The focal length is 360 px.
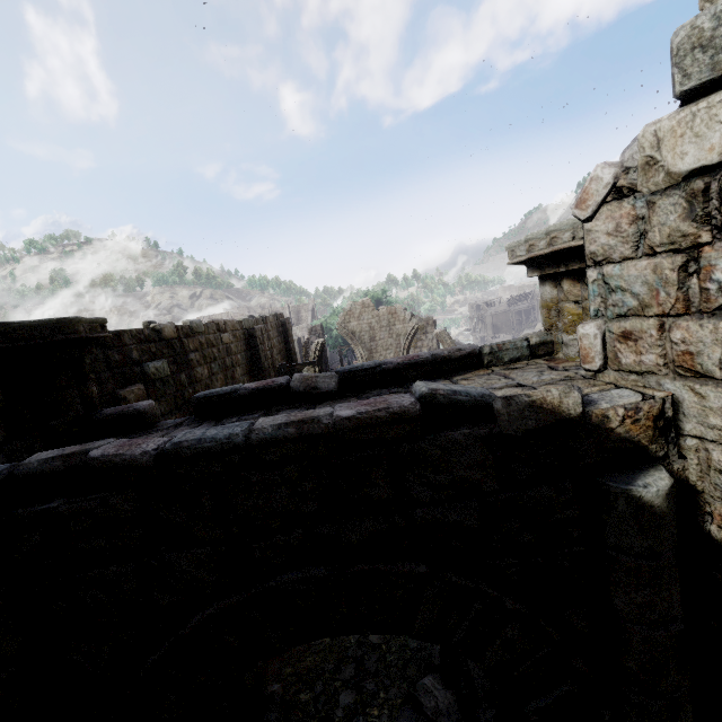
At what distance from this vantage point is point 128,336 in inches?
290

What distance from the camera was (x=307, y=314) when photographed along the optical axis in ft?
247

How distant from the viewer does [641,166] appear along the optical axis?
2328 mm

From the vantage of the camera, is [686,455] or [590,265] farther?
[590,265]

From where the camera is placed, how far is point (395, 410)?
7.71 ft

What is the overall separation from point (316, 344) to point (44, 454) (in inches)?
851

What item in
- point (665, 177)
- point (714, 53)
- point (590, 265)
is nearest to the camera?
point (714, 53)

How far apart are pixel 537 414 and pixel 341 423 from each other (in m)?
1.30

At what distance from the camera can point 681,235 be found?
7.44 ft

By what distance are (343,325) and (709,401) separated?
22.3 metres

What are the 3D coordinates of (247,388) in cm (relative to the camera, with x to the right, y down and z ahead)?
(-130, 32, 412)

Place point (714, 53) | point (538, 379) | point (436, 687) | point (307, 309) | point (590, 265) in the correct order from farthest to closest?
point (307, 309)
point (436, 687)
point (538, 379)
point (590, 265)
point (714, 53)

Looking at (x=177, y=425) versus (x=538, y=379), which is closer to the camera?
(x=538, y=379)

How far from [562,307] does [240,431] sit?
135 inches

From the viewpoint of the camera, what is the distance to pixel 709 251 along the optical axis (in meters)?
2.16

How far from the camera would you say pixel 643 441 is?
2.47 metres

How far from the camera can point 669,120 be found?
215 centimetres

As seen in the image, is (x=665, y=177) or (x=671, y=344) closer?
(x=665, y=177)

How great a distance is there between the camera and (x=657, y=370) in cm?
256

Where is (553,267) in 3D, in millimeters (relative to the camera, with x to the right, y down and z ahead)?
(1945, -941, 3650)

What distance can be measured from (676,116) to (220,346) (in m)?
11.4

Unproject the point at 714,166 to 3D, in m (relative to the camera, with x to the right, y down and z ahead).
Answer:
(2.00, -1.10, 2.04)

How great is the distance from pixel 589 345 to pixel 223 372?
1065 centimetres
